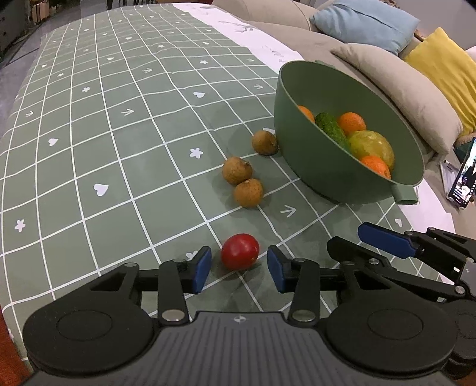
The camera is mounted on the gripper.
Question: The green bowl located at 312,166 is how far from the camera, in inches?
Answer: Around 7.3 in.

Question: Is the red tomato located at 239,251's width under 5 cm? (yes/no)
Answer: Yes.

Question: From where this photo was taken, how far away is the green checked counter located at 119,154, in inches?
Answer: Around 7.8 in.

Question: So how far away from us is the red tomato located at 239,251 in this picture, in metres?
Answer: Around 0.157 m.

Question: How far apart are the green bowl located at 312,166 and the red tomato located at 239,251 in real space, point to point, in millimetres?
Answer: Around 97 mm.

